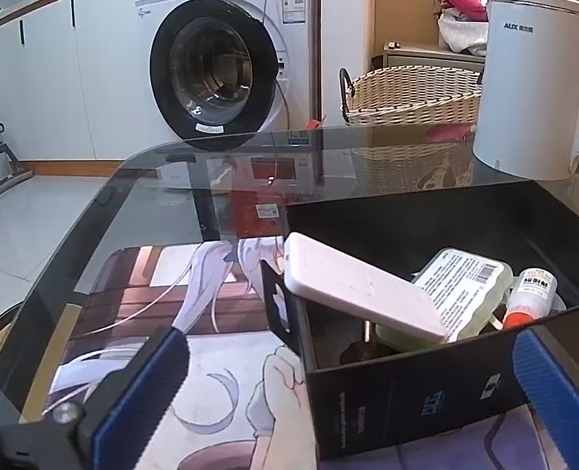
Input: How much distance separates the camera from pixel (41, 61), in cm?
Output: 141.3 centimeters.
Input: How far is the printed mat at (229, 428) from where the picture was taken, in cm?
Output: 18.9 centimeters.
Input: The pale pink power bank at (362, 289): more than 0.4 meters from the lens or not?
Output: No.
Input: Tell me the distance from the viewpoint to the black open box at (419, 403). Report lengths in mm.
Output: 147 millimeters.
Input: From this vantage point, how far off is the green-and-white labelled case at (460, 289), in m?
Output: 0.213 meters.
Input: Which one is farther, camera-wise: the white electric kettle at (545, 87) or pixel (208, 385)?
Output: The white electric kettle at (545, 87).
